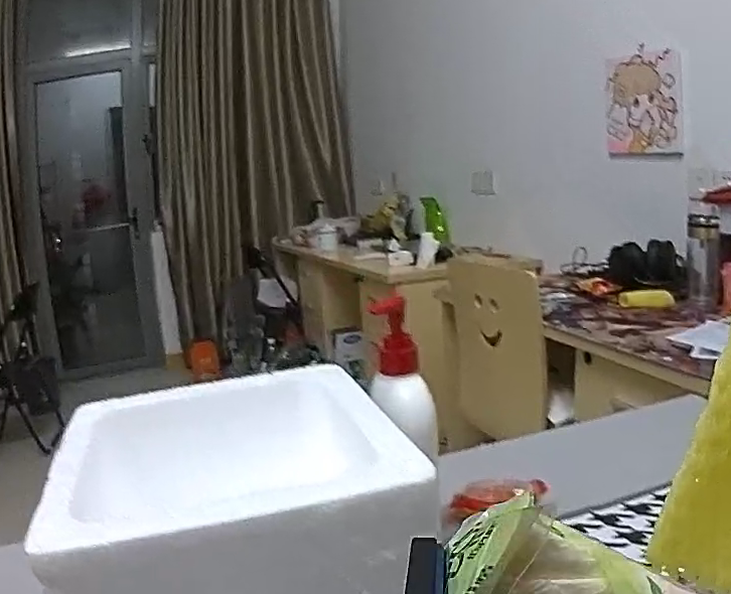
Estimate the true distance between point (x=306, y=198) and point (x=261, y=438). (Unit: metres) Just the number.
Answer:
3.65
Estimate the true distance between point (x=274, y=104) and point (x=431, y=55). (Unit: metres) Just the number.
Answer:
1.36
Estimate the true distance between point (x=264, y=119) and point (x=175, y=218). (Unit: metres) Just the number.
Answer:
0.82
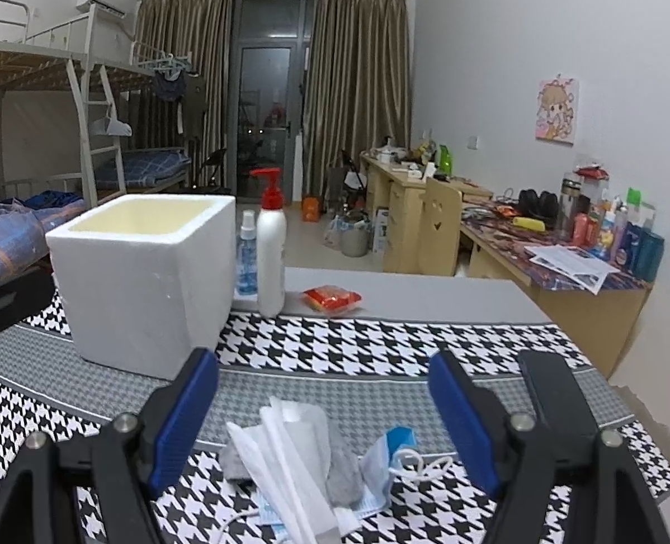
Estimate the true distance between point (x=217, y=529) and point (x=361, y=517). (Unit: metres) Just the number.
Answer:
0.11
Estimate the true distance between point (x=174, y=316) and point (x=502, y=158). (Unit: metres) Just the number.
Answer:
1.98
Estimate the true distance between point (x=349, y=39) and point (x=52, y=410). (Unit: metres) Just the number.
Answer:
4.04
